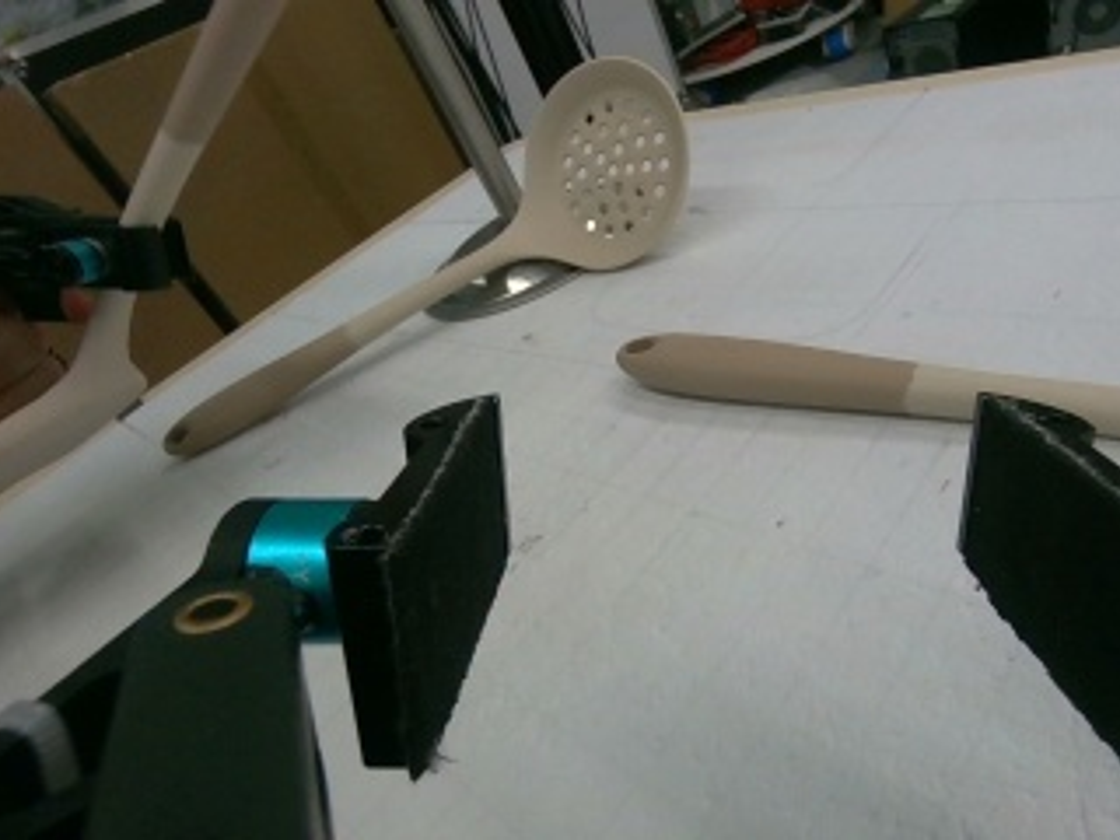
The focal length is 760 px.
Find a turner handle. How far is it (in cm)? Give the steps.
Location: (253, 397)
Opposite edges: (165, 448), (517, 245)
Size in the image = √((517 − 165)² + (448 − 245)²) = 406 px
Physical size ≈ 21.8 cm
Distance from the camera = focal length × physical size ÷ size in the image = 760 × 21.8 ÷ 406 = 40.8 cm
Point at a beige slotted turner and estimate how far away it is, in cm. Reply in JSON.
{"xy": [610, 141], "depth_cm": 38.7}
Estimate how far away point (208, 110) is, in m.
0.26
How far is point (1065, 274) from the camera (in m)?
0.25
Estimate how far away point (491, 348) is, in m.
0.37
